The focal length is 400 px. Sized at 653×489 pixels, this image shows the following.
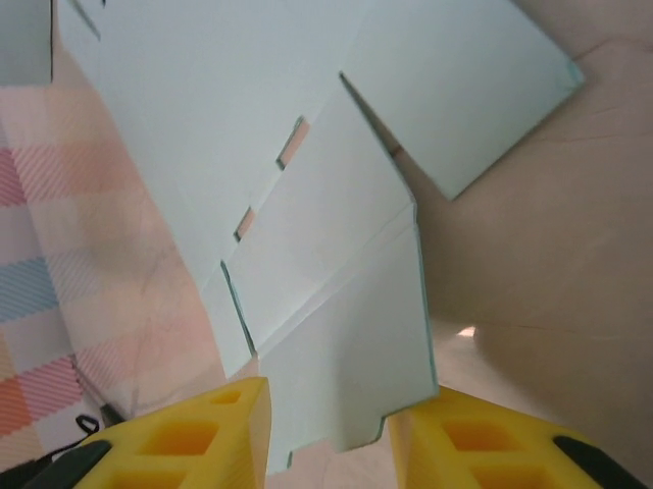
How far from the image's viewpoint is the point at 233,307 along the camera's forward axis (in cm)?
18.3

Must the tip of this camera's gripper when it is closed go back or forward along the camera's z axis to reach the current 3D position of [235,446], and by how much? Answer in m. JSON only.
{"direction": "back", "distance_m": 0.030}

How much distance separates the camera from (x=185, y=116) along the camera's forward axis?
0.172 m

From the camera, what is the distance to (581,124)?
7.0 cm

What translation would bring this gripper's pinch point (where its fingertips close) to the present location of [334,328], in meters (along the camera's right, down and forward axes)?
(0.002, -0.010, 0.029)

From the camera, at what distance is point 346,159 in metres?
0.111

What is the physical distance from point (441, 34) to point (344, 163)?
4.0 centimetres

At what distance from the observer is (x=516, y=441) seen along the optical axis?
6.3 cm

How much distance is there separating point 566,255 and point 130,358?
1.224ft

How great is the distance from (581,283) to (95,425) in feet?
1.884

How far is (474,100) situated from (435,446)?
66 millimetres

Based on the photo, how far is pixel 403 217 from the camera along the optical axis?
0.101 m

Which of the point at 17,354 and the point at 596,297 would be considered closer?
the point at 596,297

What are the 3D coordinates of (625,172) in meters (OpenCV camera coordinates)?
(0.051, -0.012, 0.067)

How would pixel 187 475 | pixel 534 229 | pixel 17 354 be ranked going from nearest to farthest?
pixel 187 475
pixel 534 229
pixel 17 354

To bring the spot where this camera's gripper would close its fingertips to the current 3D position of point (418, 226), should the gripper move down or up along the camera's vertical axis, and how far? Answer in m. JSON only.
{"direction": "up", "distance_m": 0.040}

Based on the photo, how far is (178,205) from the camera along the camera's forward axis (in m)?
0.200

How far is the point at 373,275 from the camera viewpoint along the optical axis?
108 mm

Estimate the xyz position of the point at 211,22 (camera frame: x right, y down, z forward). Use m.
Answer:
(-0.039, -0.079, 0.141)

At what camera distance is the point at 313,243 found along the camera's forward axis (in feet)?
0.429

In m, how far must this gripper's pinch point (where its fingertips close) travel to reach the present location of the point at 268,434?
0.016

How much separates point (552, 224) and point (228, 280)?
0.444 ft

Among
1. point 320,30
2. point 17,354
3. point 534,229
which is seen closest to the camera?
point 534,229

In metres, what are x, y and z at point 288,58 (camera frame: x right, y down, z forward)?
(-0.010, -0.056, 0.118)

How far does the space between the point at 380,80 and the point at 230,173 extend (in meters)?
0.079

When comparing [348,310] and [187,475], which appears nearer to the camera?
[187,475]

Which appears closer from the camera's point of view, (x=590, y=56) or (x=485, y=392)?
(x=590, y=56)
